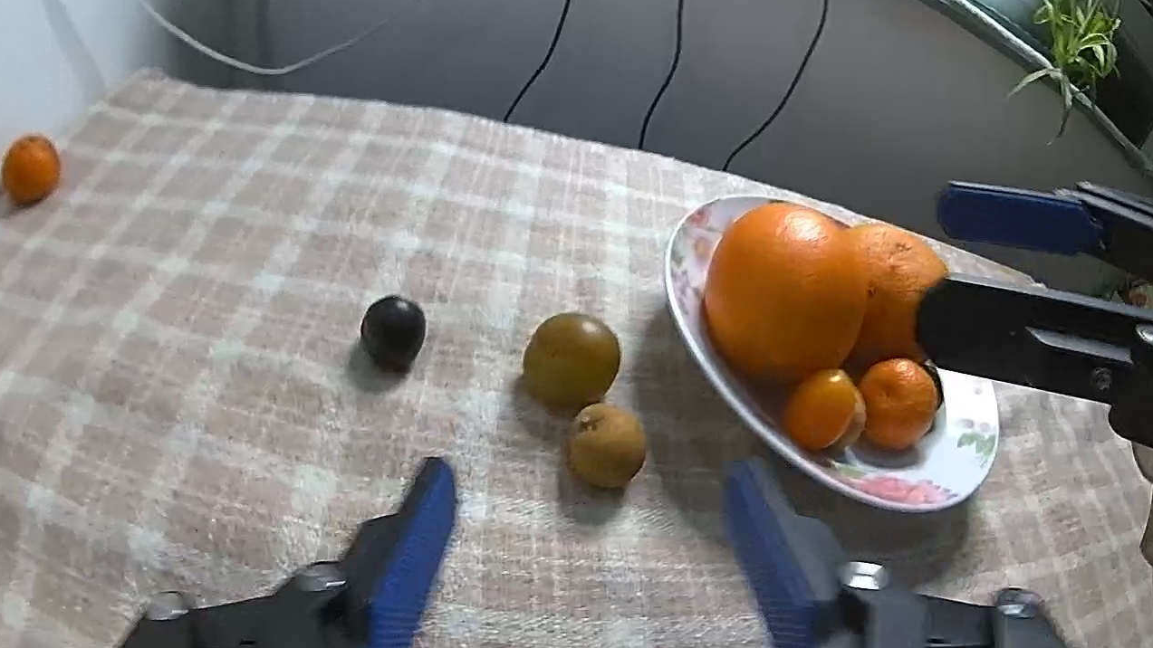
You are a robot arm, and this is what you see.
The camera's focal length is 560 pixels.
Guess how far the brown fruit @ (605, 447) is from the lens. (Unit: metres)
about 0.169m
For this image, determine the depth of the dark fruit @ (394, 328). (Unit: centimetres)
about 18.2cm
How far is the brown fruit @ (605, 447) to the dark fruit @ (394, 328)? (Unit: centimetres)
about 8.1cm
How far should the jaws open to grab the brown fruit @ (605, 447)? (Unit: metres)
about 0.024m
